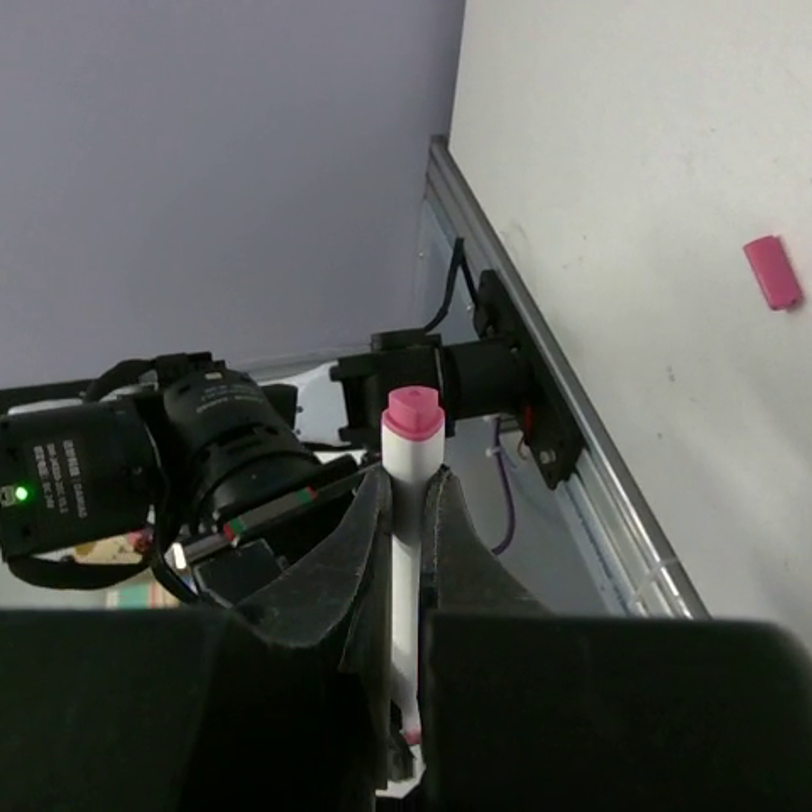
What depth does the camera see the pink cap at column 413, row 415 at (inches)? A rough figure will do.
about 5 in
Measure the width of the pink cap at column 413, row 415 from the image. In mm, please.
about 12 mm
